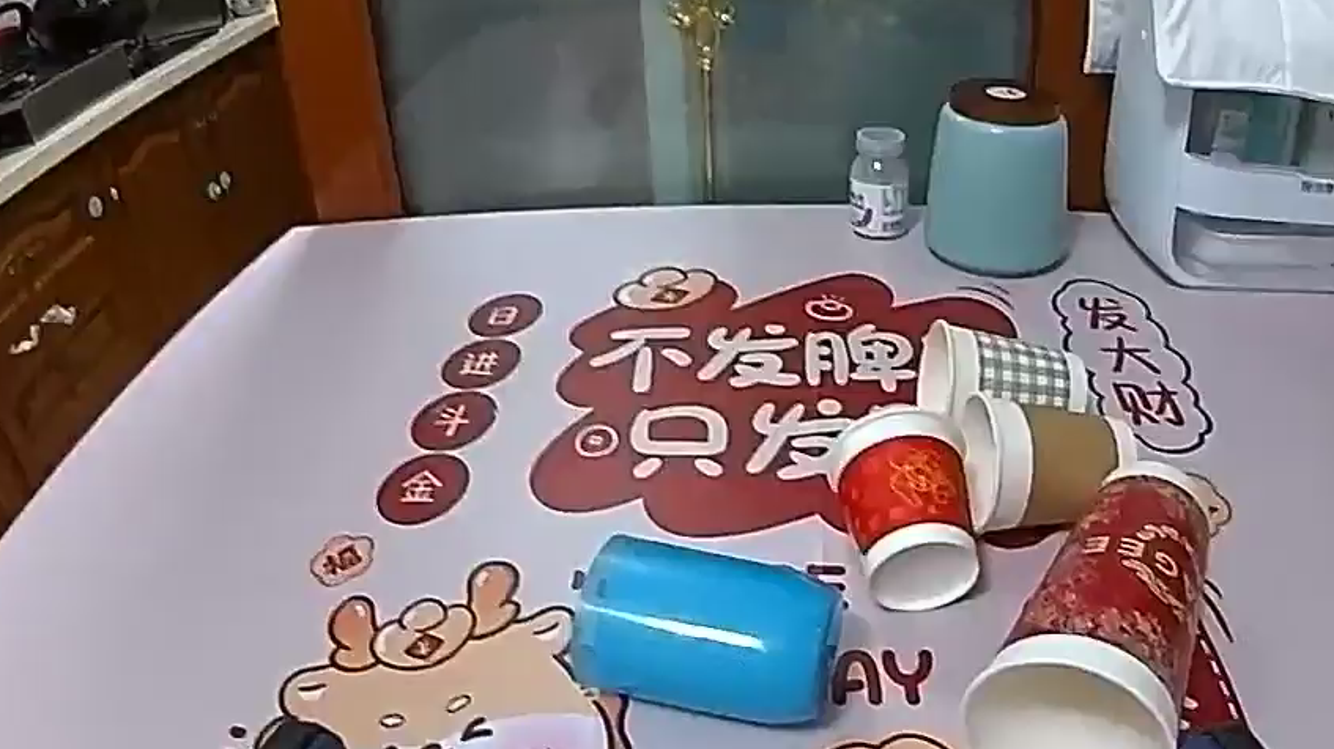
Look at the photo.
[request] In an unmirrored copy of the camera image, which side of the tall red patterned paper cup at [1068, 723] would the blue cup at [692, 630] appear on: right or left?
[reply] Left.
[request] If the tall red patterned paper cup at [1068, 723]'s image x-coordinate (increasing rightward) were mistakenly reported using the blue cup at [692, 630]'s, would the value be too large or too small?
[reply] Too small.
